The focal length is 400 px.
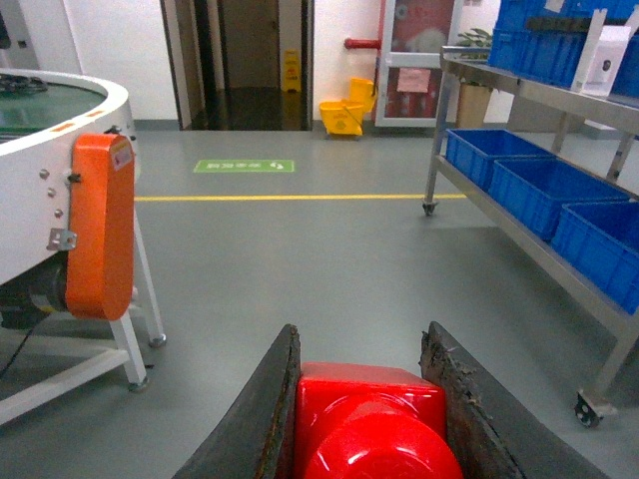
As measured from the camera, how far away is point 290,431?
0.250ft

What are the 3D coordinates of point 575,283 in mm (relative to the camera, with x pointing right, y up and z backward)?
(790, -109, -1260)

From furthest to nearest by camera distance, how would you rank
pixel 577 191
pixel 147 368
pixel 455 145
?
pixel 455 145
pixel 577 191
pixel 147 368

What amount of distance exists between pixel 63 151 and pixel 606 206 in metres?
1.658

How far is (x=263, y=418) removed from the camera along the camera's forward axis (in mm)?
67

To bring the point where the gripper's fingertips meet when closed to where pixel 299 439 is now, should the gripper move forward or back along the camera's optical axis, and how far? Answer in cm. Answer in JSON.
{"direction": "back", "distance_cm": 2.0}

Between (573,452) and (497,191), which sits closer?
(573,452)

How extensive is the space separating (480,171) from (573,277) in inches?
29.60

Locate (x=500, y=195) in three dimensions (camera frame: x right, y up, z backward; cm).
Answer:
(75.2, 23.3, -171.4)

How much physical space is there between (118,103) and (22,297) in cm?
60.0

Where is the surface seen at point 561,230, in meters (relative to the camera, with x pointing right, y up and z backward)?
(0.811, 0.067, -1.369)

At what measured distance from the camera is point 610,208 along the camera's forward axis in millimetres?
1418

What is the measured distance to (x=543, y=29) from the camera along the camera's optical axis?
1.519 m

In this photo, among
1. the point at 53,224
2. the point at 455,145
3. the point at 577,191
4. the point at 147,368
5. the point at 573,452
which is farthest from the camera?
the point at 455,145

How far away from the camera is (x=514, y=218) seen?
160.5 centimetres

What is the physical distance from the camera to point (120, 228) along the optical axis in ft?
3.192

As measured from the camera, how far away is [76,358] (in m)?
1.277

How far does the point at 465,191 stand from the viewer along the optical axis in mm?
1950

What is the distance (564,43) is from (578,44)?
8.2 cm

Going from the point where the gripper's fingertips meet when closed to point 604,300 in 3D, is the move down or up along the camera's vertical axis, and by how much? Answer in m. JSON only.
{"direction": "down", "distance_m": 0.127}

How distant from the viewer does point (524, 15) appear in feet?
5.528

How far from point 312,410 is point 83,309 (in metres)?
1.011

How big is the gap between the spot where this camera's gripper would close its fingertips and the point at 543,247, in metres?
1.519

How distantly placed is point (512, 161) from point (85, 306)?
1740 millimetres

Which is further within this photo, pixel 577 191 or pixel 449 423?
pixel 577 191

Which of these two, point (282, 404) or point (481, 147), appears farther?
point (481, 147)

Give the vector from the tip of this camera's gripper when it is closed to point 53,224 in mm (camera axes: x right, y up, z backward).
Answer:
(-598, 78, -768)
